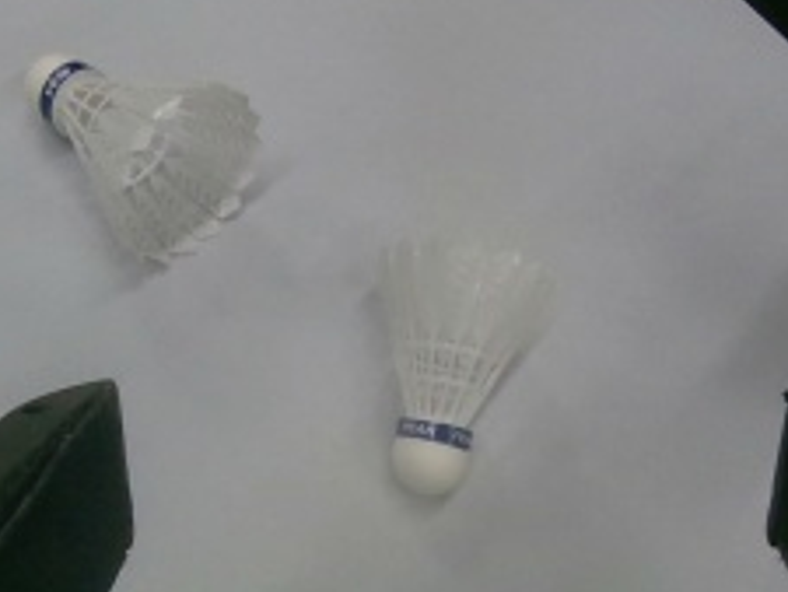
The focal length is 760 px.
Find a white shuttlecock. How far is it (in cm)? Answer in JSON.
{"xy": [166, 141], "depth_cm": 22.9}
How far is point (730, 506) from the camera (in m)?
0.30
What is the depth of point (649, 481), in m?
0.30
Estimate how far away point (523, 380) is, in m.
0.30
